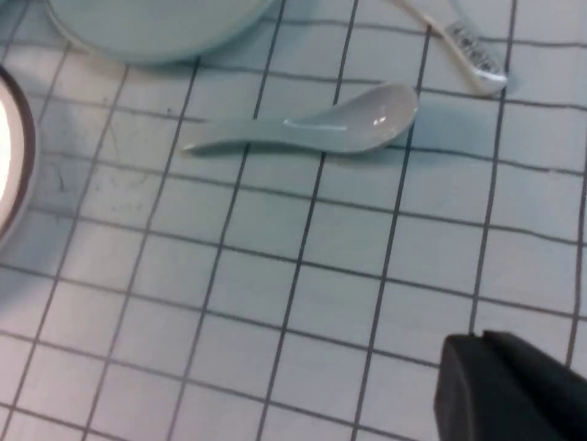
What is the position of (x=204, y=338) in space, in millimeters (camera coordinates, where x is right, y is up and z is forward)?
(-50, -67, 312)

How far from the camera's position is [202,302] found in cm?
31.8

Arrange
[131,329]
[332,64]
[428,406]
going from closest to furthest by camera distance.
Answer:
1. [428,406]
2. [131,329]
3. [332,64]

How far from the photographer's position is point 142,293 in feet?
1.06

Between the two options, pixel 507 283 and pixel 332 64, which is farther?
pixel 332 64

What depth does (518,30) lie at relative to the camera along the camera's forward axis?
342 millimetres

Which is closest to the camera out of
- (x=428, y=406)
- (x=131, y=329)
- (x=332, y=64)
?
(x=428, y=406)

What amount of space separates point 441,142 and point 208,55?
0.16m

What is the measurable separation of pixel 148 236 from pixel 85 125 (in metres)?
0.09

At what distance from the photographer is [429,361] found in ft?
0.96

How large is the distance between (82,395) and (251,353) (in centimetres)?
10.1

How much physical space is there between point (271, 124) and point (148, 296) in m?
0.13

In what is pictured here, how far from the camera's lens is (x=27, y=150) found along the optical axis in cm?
34.2

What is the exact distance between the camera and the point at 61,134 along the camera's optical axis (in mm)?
364

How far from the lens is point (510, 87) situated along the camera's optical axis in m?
0.33

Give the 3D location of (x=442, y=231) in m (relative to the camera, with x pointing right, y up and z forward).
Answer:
(0.083, -0.006, 0.312)

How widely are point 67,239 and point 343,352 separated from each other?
182 millimetres

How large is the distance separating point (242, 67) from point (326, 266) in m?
0.14

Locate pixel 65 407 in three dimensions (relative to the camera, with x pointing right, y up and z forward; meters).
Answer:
(-0.130, -0.106, 0.311)

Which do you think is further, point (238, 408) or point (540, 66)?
point (540, 66)

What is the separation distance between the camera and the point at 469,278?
302mm

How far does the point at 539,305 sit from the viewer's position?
294mm
